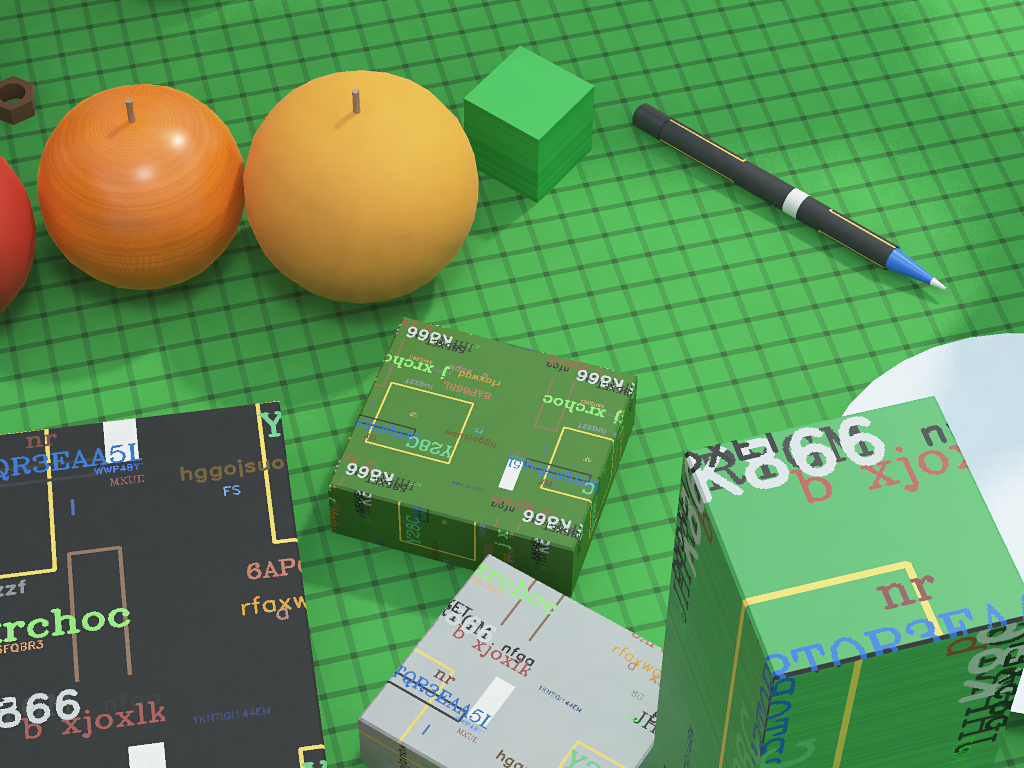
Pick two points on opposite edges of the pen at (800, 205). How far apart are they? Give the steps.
Physical size ≈ 14.0 cm
Endpoints: (635, 111), (945, 288)
Size in the image = √((945 - 635)² + (288 - 111)²) = 357 px
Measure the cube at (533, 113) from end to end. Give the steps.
Physical size ≈ 4.9 cm
Endpoints: (496, 179), (560, 67)
Size in the image = √((560 - 496)² + (179 - 67)²) = 129 px
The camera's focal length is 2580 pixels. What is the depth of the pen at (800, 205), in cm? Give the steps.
Distance from the camera = focal length · physical size / size in the image = 2580 · 14.0 / 357 = 101.2 cm
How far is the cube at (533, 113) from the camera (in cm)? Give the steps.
Distance from the camera = focal length · physical size / size in the image = 2580 · 4.9 / 129 = 98.0 cm
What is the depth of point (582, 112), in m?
0.97
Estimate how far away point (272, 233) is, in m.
0.90
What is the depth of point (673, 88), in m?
1.01
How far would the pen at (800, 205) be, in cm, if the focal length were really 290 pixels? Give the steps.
Distance from the camera = focal length · physical size / size in the image = 290 · 14.0 / 357 = 11.4 cm
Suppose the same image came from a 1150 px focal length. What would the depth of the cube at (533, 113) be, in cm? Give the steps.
Distance from the camera = focal length · physical size / size in the image = 1150 · 4.9 / 129 = 43.7 cm
